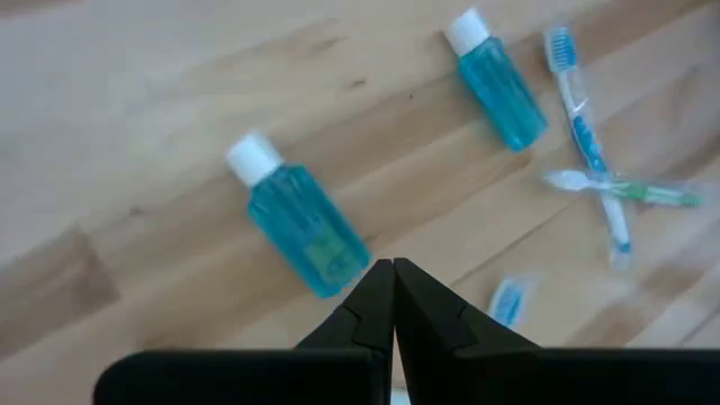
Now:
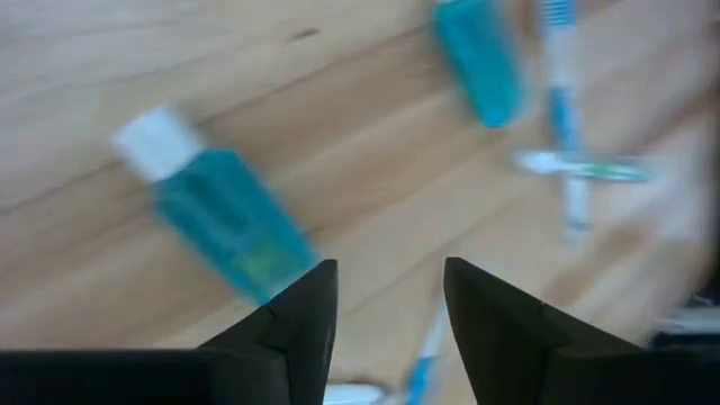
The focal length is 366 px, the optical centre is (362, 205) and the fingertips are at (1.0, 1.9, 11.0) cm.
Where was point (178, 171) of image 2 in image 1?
[266, 179]
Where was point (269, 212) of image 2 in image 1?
[332, 215]
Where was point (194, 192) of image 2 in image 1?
[277, 197]
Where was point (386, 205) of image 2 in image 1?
[429, 218]
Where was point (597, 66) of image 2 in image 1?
[613, 99]
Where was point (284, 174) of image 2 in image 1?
[344, 190]
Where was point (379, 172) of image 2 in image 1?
[422, 190]
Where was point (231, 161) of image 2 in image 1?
[303, 172]
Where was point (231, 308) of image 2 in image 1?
[302, 302]
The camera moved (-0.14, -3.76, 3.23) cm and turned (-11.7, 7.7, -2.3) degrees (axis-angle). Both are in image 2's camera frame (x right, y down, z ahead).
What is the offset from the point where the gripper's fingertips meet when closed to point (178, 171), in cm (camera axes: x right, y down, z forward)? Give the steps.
Match in image 1: (266, 179)
Lens distortion: small
Corrected for the turn = (266, 179) rotated by (11.7, -7.7, 2.3) degrees = (209, 93)
Shift in y = 93 - 171 = -78 px
Pixels from centre = 93 - 205 = -112 px
Depth = (focal length × move down - pixels from centre × move ahead) / shift = (366 × (-3.76) - (-112) × 3.23) / (-78) = (-1376.16 - (-361.76)) / (-78) = -1014.4 / (-78) = 13.0 cm
Right of the camera = (x - centre x) × depth / focal length = (178 - 362) × 13.0 / 366 = -6.5 cm
Down from the camera = (y - centre y) × depth / focal length = (171 - 205) × 13.0 / 366 = -1.2 cm
Offset = (right, down, depth) - fingertips = (-6.5, -1.2, 13.0) - (1.0, 1.9, 11.0) = (-7.5, -3.1, 2.0) cm
Is that point where the fingertips would close? no
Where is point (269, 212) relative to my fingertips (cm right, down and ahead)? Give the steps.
Match in image 1: (332, 215)
Lens distortion: small
Corrected for the turn = (332, 215) rotated by (11.7, -7.7, 2.3) degrees = (282, 137)
Shift in y = 137 - 212 = -75 px
Pixels from centre = 137 - 205 = -68 px
Depth = (focal length × move down - pixels from centre × move ahead) / shift = (366 × (-3.76) - (-68) × 3.23) / (-75) = (-1376.16 - (-219.64)) / (-75) = -1156.52 / (-75) = 15.4 cm
Right of the camera = (x - centre x) × depth / focal length = (269 - 362) × 15.4 / 366 = -3.9 cm
Down from the camera = (y - centre y) × depth / focal length = (212 - 205) × 15.4 / 366 = 0.3 cm
Offset = (right, down, depth) - fingertips = (-3.9, 0.3, 15.4) - (1.0, 1.9, 11.0) = (-4.9, -1.6, 4.4) cm
Is that point where the fingertips would close? no
